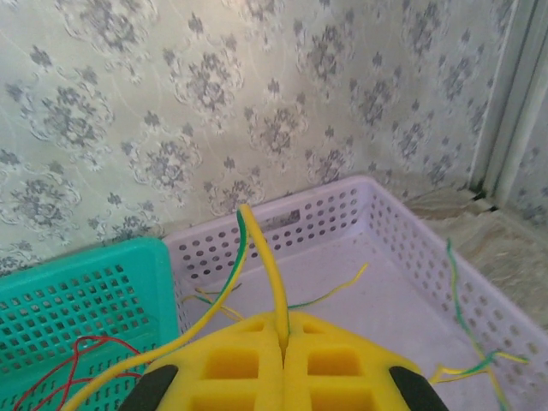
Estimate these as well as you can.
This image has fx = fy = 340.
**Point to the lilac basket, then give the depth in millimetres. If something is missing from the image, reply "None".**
(x=402, y=248), 367 mm

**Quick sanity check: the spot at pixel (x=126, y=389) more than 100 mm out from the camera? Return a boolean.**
True

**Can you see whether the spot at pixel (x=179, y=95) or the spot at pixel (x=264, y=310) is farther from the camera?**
spot at pixel (x=264, y=310)

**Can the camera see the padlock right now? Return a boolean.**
False

